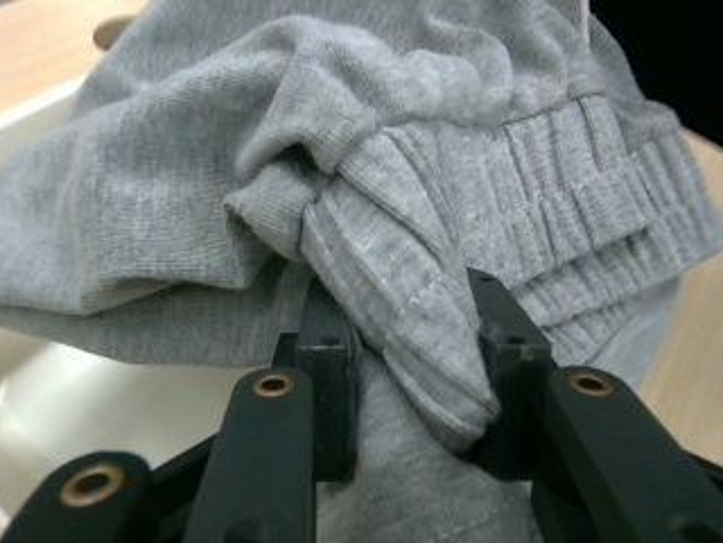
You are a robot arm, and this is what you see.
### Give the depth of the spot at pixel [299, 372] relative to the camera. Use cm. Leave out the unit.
7.3

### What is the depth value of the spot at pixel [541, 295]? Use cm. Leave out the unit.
12.2

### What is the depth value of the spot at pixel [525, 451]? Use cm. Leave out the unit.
7.9

